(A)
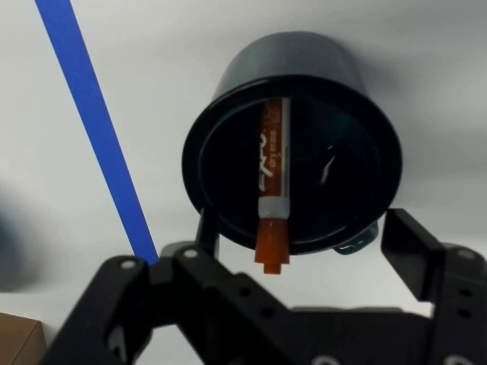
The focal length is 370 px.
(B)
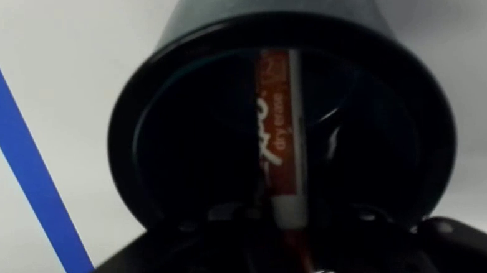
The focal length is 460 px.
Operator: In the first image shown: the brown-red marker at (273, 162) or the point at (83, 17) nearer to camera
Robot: The brown-red marker at (273, 162).
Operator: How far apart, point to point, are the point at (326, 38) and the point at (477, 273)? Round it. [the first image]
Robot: 16 centimetres.
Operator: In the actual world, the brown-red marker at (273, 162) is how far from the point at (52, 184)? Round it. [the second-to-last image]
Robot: 22 centimetres.
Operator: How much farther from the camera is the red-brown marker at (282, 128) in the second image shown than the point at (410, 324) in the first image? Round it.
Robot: 6 centimetres.
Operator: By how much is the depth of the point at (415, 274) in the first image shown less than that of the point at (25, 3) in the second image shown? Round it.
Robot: 7 centimetres.
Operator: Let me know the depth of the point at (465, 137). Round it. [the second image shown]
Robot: 24 centimetres.
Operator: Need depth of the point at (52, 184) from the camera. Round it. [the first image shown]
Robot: 32 centimetres.
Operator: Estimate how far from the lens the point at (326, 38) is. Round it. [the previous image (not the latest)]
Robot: 23 centimetres.
